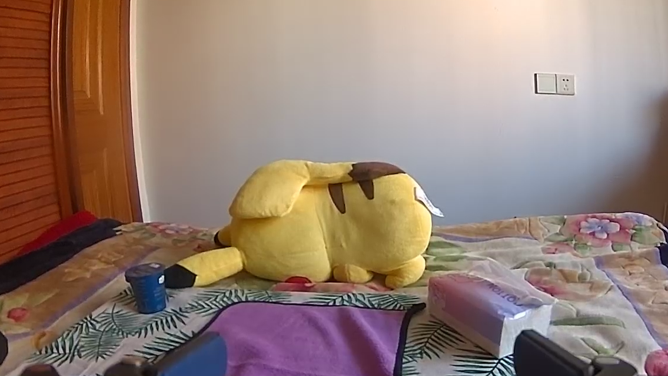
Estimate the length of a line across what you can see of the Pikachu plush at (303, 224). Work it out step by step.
Real size ≈ 21.3 cm
Edges: (303, 161), (303, 277)
Apparent size = 277 - 161 = 116 px
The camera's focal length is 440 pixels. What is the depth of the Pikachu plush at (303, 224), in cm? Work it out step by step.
Distance from the camera = focal length * real size / apparent size = 440 * 21.3 / 116 = 80.8 cm
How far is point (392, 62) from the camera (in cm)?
164.9
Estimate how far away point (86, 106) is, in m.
1.507
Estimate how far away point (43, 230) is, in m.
0.836
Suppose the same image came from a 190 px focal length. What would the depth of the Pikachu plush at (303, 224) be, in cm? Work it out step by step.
Distance from the camera = focal length * real size / apparent size = 190 * 21.3 / 116 = 34.9 cm
